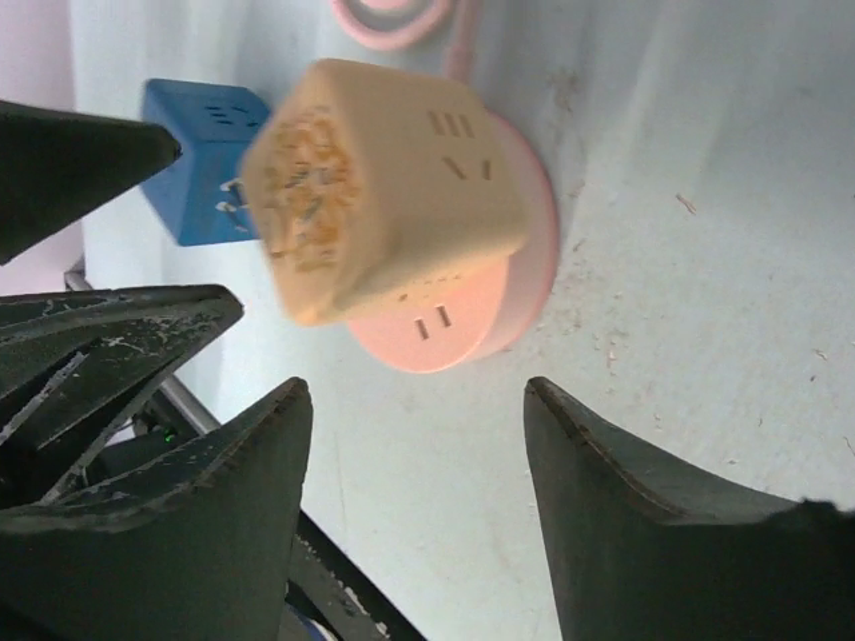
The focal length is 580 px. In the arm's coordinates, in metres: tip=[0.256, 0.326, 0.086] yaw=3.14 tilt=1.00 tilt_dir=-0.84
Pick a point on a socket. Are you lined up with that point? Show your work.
Socket: at (457, 327)
Where the gripper would land, going straight down: (576, 338)
Gap right in the image: about -0.029 m
Gap up in the image: about 0.005 m
Image right, in the arm's axes = (cos(yaw), sin(yaw)) = (cos(3.14), sin(3.14)) = (-1.000, 0.002)
Image up, in the arm's axes = (-sin(yaw), cos(yaw)) = (-0.002, -1.000)
Move = gap right * image right + gap up * image up = -0.029 * (-1.000, 0.002) + 0.005 * (-0.002, -1.000) = (0.029, -0.005) m
Goal = tip + move = (0.256, 0.326) + (0.029, -0.005) = (0.285, 0.321) m
Length of the move = sqrt(0.029^2 + (-0.005)^2) = 0.029 m
Lined up (within 0.02 m)? 0.029 >= 0.02, so no
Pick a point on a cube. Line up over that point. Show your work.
Cube: at (378, 186)
Where the gripper would land, going straight down: (576, 338)
Gap right in the image: about -0.001 m
Gap up in the image: about 0.052 m
Image right, in the arm's axes = (cos(yaw), sin(yaw)) = (cos(3.14), sin(3.14)) = (-1.000, 0.002)
Image up, in the arm's axes = (-sin(yaw), cos(yaw)) = (-0.002, -1.000)
Move = gap right * image right + gap up * image up = -0.001 * (-1.000, 0.002) + 0.052 * (-0.002, -1.000) = (0.001, -0.052) m
Goal = tip + move = (0.256, 0.326) + (0.001, -0.052) = (0.257, 0.274) m
Length of the move = sqrt(0.001^2 + (-0.052)^2) = 0.052 m
Already lined up (within 0.02 m)? 0.052 >= 0.02, so no
